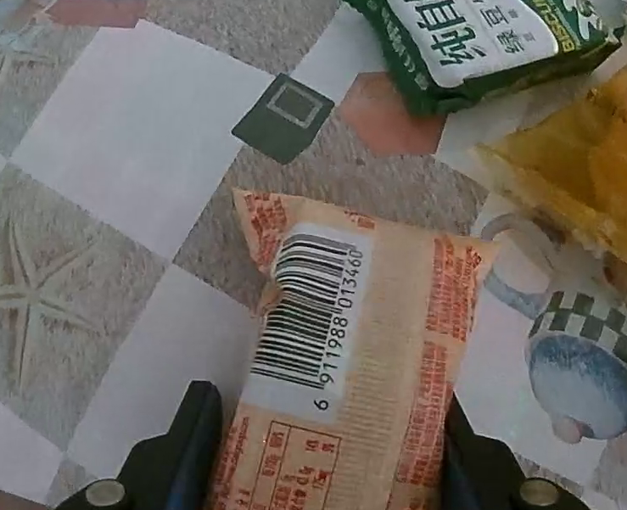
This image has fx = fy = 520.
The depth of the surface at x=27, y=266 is 0.136 m.
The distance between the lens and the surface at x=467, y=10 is 0.128 m.
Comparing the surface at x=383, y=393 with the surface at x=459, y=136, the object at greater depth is the surface at x=459, y=136.
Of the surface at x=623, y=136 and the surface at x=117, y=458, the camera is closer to the surface at x=623, y=136.
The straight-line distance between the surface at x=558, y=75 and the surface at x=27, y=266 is 0.170 m.
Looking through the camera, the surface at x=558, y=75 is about 0.143 m away.
